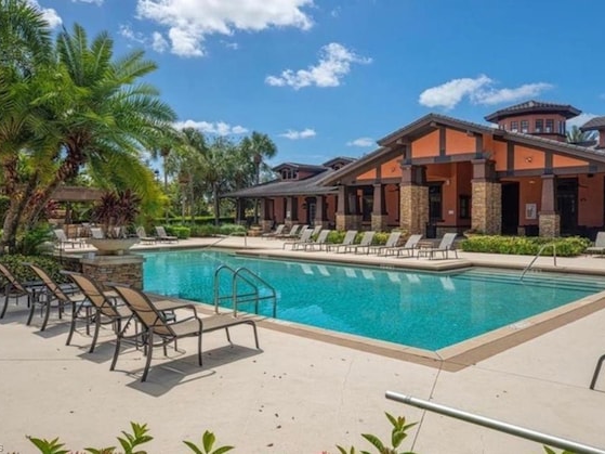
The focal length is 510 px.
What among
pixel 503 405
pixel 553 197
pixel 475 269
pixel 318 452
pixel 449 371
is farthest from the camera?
pixel 553 197

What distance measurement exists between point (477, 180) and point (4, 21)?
62.6 feet

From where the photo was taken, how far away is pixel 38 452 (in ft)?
11.9

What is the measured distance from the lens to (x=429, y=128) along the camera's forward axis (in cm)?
2488

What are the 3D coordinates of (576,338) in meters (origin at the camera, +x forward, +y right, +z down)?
(6.75, 3.61, 1.47)

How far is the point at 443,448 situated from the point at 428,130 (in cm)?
2287

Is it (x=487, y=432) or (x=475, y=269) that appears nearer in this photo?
(x=487, y=432)

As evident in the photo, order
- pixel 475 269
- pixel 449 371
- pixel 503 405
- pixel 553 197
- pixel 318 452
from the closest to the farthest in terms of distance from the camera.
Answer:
pixel 318 452
pixel 503 405
pixel 449 371
pixel 475 269
pixel 553 197

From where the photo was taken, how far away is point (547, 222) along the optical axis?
21.7 meters

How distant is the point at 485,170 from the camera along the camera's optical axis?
22.9 meters

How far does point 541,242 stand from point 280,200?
71.7 ft

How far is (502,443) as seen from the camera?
3.75m

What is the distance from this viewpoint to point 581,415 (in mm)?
4209

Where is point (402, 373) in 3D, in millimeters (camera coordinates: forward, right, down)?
(5301, 1032, 1516)

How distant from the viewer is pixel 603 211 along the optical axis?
24.4 metres

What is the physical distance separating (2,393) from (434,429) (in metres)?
3.89

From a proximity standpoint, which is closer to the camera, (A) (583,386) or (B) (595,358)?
(A) (583,386)

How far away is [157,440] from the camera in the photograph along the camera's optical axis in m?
3.79

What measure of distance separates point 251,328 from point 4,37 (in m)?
8.50

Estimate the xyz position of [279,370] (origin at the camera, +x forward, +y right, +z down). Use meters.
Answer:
(5.40, -0.24, 1.51)

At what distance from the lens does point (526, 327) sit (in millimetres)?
7396

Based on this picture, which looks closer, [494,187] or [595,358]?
[595,358]

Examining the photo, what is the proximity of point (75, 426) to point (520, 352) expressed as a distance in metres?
4.86
